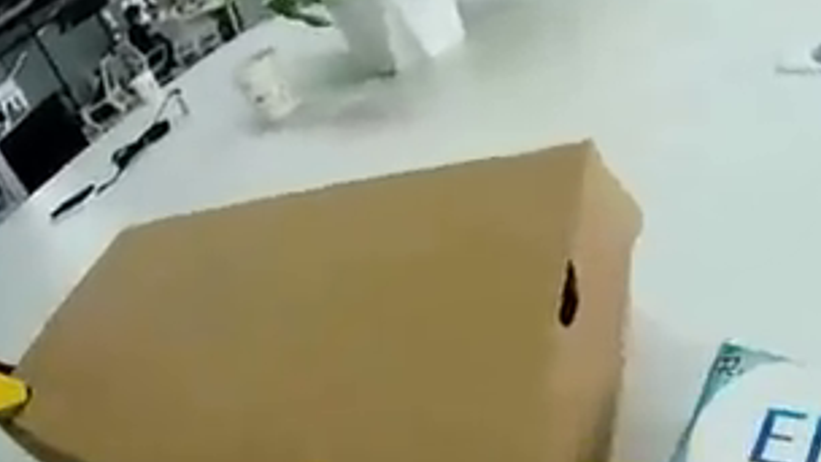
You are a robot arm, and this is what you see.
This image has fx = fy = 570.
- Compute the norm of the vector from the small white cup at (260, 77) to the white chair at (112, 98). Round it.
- Around 4.66m.
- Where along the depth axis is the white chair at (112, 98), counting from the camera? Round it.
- About 4.38m from the camera.
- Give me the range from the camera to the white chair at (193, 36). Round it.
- It's about 5.35m away.
